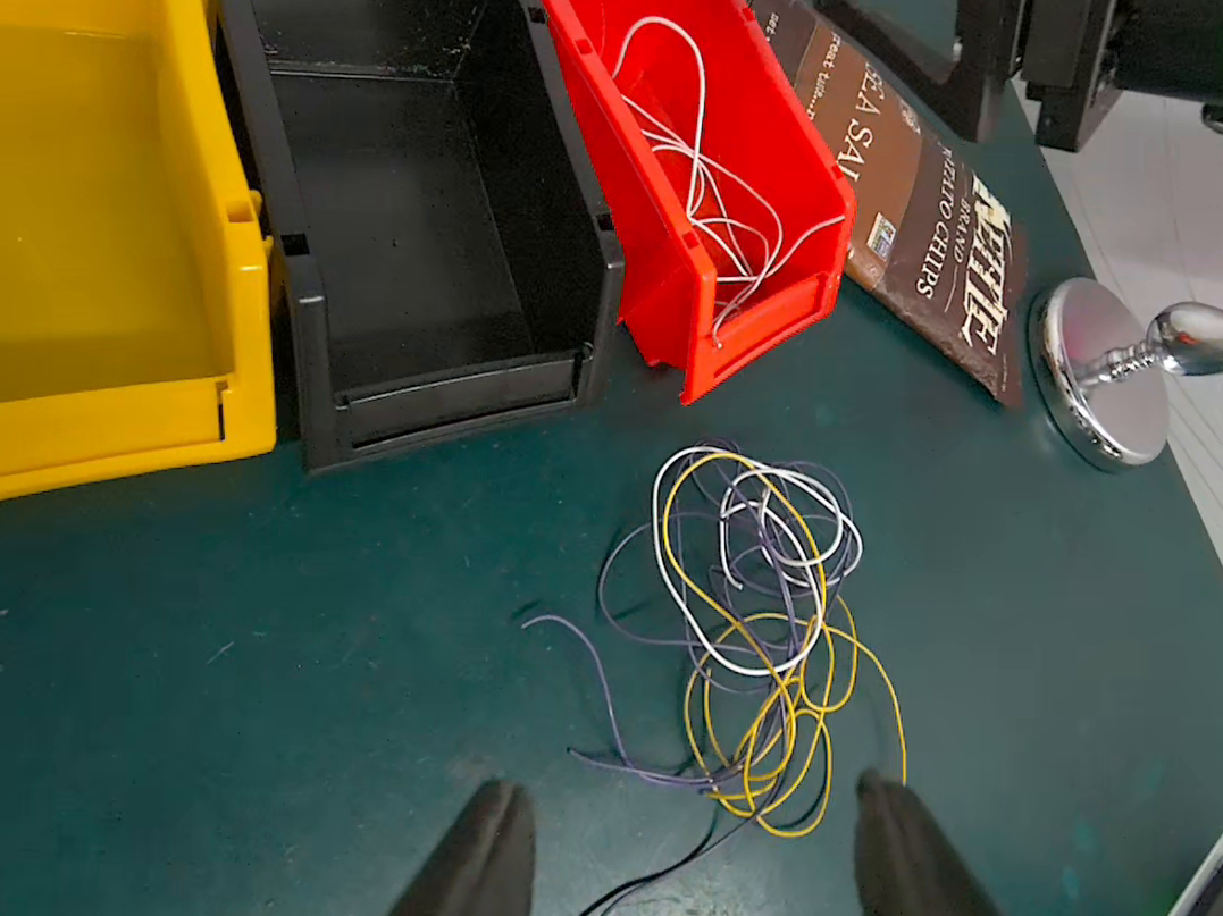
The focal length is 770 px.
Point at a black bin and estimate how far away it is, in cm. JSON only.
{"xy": [393, 83], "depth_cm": 35.0}
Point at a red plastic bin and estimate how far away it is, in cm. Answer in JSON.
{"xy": [756, 135], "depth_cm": 39.2}
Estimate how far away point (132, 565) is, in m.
0.251
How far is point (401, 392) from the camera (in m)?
0.267
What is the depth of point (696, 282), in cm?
31.3
